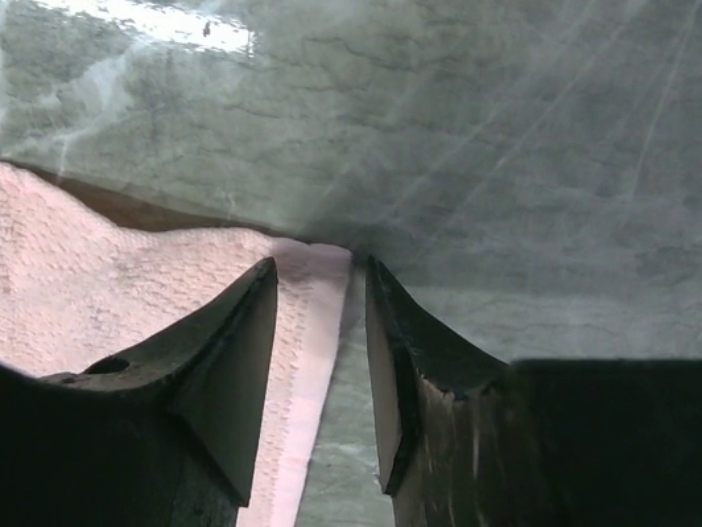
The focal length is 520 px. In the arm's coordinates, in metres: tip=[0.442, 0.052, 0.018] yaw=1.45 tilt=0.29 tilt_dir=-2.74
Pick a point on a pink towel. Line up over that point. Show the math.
Pink towel: pixel (20, 279)
Spot straight below the gripper: (321, 263)
Gap right in the picture: about -0.105 m
Gap up in the picture: about -0.021 m
Picture right, in the arm's axes = (cos(yaw), sin(yaw)) = (cos(1.45), sin(1.45)) = (0.121, 0.993)
Picture up, in the arm's axes = (-sin(yaw), cos(yaw)) = (-0.993, 0.121)
Move = gap right * picture right + gap up * picture up = -0.105 * (0.121, 0.993) + (-0.021) * (-0.993, 0.121) = (0.008, -0.107) m
New position = tip + move = (0.442, 0.052) + (0.008, -0.107) = (0.450, -0.055) m
Length of the move = sqrt(0.008^2 + (-0.107)^2) = 0.107 m
Lined up to begin with (within 0.02 m)? 0.107 >= 0.02, so no
